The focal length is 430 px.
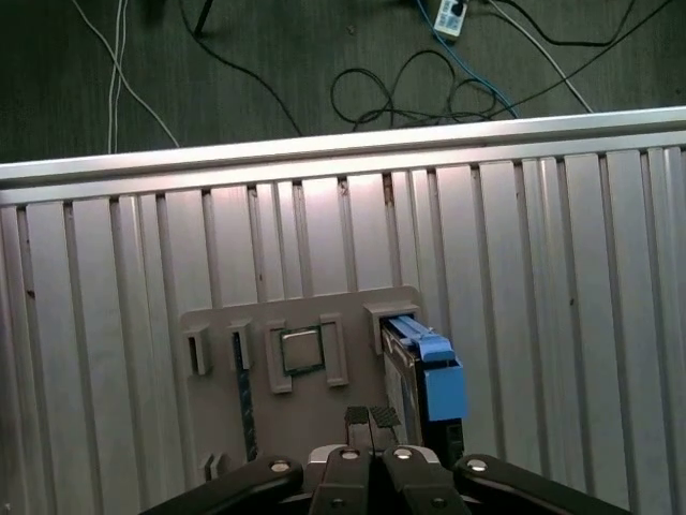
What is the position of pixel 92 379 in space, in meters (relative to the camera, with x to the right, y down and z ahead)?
(-0.216, 0.102, 0.367)

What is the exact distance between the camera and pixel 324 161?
37.5cm

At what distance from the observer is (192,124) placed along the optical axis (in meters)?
1.20

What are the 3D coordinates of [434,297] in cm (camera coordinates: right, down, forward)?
(8.4, 3.1, 37.9)

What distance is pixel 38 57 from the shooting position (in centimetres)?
119.2

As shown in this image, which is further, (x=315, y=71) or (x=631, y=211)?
(x=315, y=71)

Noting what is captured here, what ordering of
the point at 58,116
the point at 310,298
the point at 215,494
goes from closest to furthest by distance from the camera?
1. the point at 215,494
2. the point at 310,298
3. the point at 58,116

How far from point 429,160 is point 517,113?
1029 millimetres

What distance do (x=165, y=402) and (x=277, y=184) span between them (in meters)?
0.21

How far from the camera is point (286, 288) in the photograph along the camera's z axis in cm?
37.6

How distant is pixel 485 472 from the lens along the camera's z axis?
106mm

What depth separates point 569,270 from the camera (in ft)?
1.27

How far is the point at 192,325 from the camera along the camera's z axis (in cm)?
36.1

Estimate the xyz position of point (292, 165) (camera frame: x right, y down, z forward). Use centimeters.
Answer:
(-4.3, -8.5, 37.4)

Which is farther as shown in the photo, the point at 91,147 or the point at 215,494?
the point at 91,147

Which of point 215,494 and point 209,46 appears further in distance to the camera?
point 209,46

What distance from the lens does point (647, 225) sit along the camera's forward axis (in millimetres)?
391

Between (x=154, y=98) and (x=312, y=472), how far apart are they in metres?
1.31

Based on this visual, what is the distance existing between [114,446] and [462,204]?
0.37 meters

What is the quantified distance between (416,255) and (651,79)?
4.416 feet

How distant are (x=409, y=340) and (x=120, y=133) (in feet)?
4.04

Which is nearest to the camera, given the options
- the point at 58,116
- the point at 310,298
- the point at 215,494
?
the point at 215,494

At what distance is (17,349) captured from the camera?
0.36 metres
